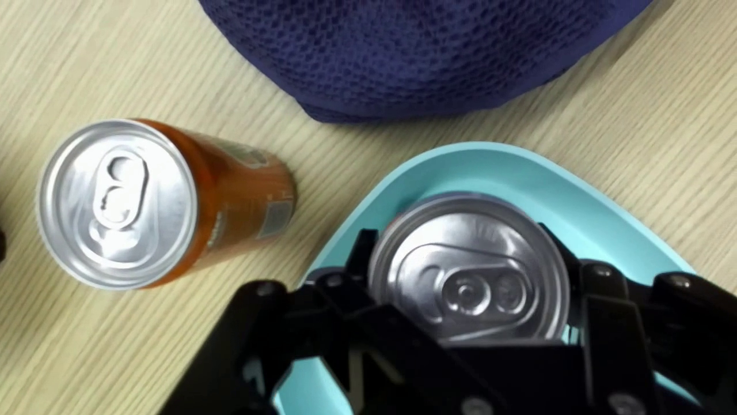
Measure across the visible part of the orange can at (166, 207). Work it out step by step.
Real span: about 5.1 cm
Edge pixels: (166, 124), (166, 282)
Span in pixels = 282 - 124 = 158 px
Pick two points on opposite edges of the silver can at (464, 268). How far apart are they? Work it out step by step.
Real span: about 6.1 cm
Edge pixels: (369, 268), (565, 268)
Span in pixels = 565 - 369 = 196 px
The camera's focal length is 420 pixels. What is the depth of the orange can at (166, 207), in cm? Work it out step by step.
Distance = focal length * real span / span in pixels = 420 * 5.1 / 158 = 13.6 cm
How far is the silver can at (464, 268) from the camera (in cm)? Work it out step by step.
Distance = focal length * real span / span in pixels = 420 * 6.1 / 196 = 13.1 cm
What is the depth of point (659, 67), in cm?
22.4
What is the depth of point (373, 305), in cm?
10.9
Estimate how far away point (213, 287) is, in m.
0.247
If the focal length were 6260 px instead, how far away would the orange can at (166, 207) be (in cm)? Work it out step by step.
Distance = focal length * real span / span in pixels = 6260 * 5.1 / 158 = 202.1 cm
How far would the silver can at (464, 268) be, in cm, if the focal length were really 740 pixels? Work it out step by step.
Distance = focal length * real span / span in pixels = 740 * 6.1 / 196 = 23.0 cm
